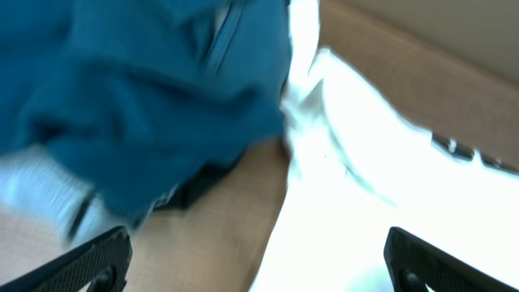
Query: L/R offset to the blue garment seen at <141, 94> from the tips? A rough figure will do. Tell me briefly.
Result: From here, 6 cm left.
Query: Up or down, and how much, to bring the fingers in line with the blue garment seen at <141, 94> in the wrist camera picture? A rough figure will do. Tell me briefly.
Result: It's 4 cm up.
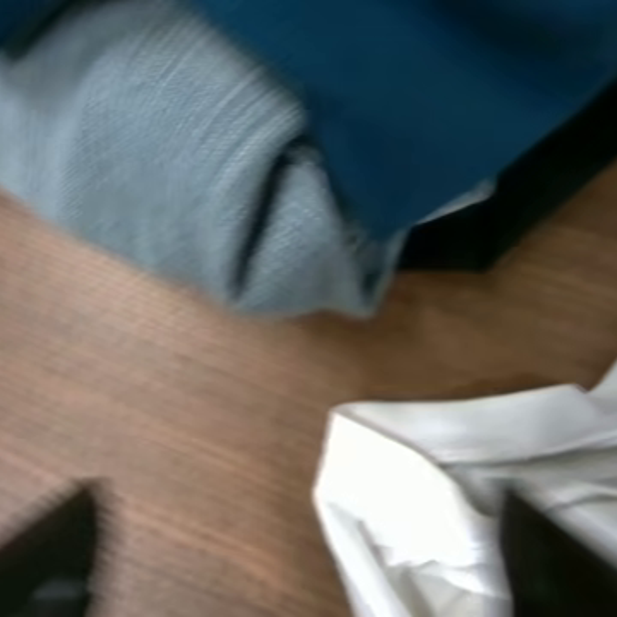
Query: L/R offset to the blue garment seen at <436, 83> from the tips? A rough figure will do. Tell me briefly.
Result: From here, 2 cm right.
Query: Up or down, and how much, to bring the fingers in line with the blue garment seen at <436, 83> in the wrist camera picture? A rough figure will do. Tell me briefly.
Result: It's 7 cm up.
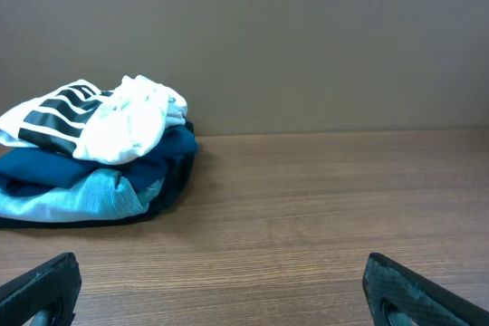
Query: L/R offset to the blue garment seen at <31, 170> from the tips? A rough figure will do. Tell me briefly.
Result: From here, 23 cm left.
